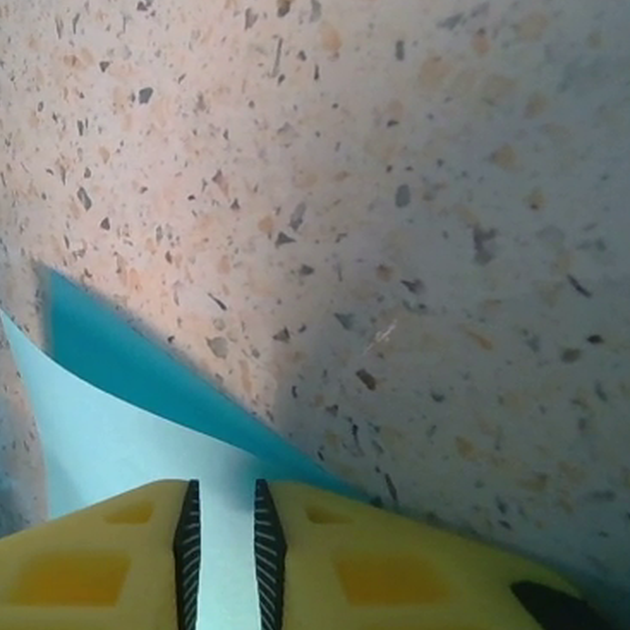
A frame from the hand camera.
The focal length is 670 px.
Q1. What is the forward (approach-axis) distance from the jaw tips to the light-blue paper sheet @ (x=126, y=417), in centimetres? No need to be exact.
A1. 3 cm along the approach axis.

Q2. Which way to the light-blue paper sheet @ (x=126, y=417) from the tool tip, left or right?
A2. Pretty sure it's left.

